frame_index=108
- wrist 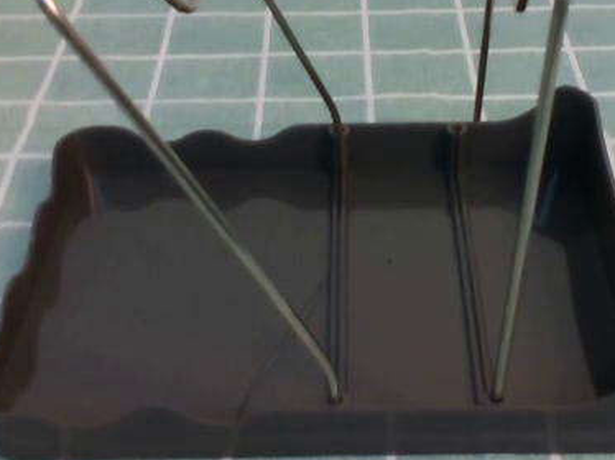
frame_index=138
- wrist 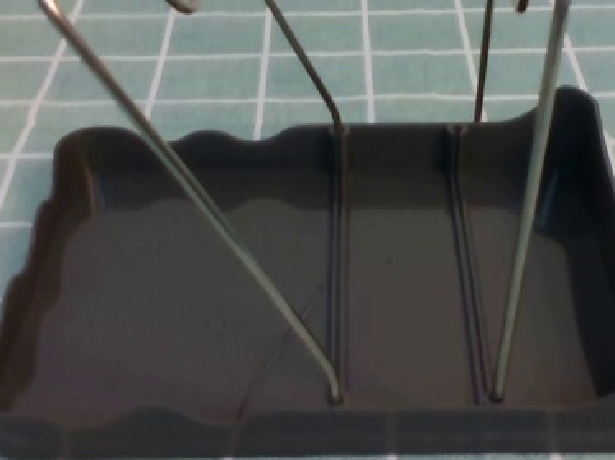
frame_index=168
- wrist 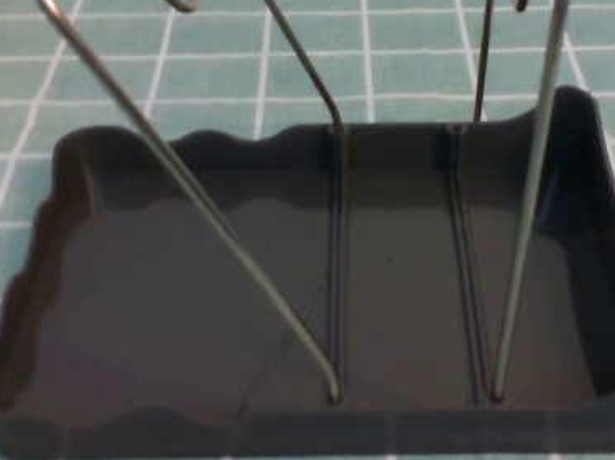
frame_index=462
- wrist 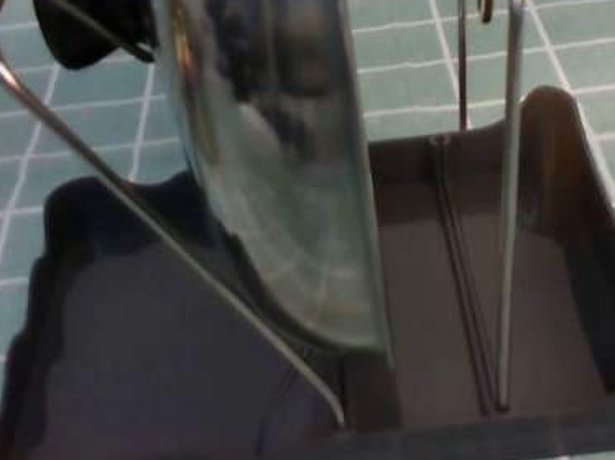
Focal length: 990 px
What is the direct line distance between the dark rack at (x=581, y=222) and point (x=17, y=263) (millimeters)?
~270 mm
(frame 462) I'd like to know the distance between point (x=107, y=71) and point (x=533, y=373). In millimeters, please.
~336 mm
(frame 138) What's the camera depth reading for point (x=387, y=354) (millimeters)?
~411 mm
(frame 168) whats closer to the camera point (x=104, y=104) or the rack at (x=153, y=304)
The rack at (x=153, y=304)
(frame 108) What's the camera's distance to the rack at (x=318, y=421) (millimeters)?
~360 mm
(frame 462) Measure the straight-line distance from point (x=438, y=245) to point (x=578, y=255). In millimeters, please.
~64 mm
